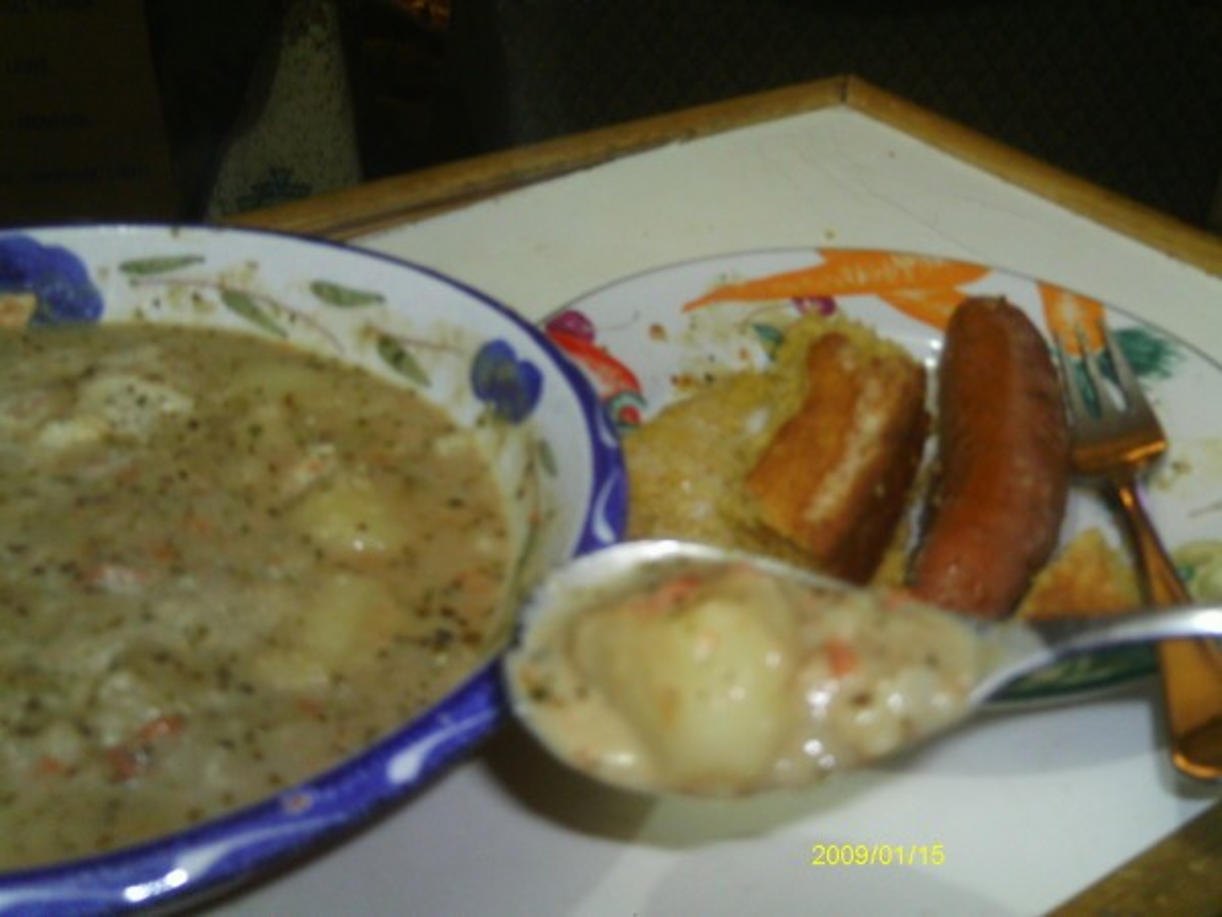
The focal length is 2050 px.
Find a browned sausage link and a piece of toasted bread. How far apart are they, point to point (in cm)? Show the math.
Browned sausage link: at (994, 465), depth ≈ 59.9 cm
Piece of toasted bread: at (789, 453), depth ≈ 63.3 cm
Gap in the image plane ≈ 5.7 cm
Depth gap = 63.3 − 59.9 = 3.4 cm
Total distance = √(gap in the image plane² + depth gap²) = √(5.7² + 3.4²) = 6.6 cm
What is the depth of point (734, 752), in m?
0.477
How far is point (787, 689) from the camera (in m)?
0.482
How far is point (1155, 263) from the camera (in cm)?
76.4
